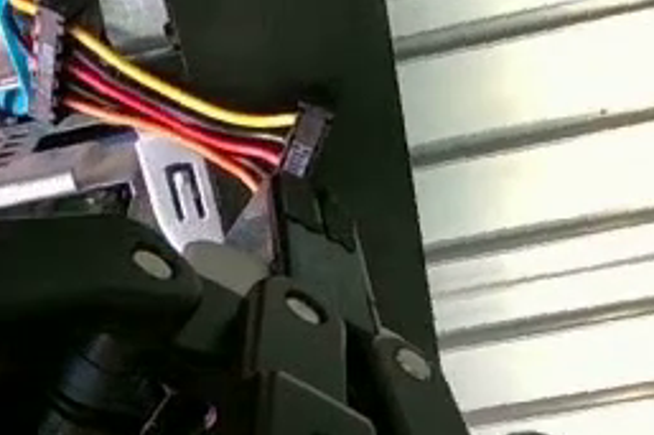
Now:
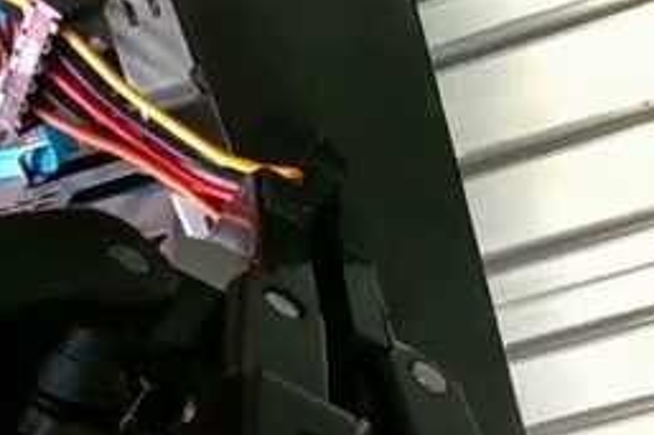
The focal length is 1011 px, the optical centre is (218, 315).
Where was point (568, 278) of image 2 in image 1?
[512, 273]
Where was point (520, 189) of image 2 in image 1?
[472, 183]
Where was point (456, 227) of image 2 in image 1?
[406, 212]
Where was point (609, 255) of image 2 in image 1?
[562, 254]
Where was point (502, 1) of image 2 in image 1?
out of view
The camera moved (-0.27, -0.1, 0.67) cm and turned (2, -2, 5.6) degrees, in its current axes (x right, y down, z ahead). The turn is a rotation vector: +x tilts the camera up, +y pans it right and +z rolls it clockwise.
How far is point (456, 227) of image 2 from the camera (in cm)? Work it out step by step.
In image 1: (406, 212)
Lens distortion: small
Without the rotation = (406, 212) rotated by (-2, 2, -5.6) degrees = (433, 227)
Parallax in x = 433 - 456 = -23 px
Pixels from centre = 433 - 218 = 215 px
Depth = (focal length * move right - pixels from centre * move ahead) / parallax = (1011 * (-0.27) - 215 * 0.67) / (-23) = (-272.97 - 144.05) / (-23) = -417.02 / (-23) = 18.1 cm
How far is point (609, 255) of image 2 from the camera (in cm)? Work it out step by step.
In image 1: (562, 254)
Lens distortion: small
Without the rotation = (562, 254) rotated by (-2, 2, -5.6) degrees = (595, 253)
Parallax in x = 595 - 609 = -14 px
Pixels from centre = 595 - 218 = 377 px
Depth = (focal length * move right - pixels from centre * move ahead) / parallax = (1011 * (-0.27) - 377 * 0.67) / (-14) = (-272.97 - 252.59) / (-14) = -525.56 / (-14) = 37.5 cm
